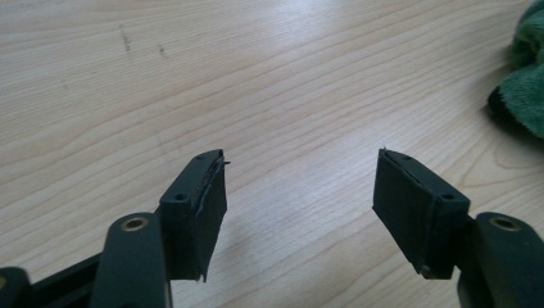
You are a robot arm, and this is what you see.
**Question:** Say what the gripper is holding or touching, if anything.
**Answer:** The gripper is open and isn't holding anything.

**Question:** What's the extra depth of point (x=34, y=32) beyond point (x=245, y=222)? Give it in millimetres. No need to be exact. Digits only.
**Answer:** 59

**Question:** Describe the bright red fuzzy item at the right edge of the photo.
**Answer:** The fuzzy item at the right edge is green with a dark part, not bright red.

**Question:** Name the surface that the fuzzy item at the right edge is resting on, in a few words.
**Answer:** A light wood-grain surface

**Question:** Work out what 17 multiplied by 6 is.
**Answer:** 17 multiplied by 6 is 102.

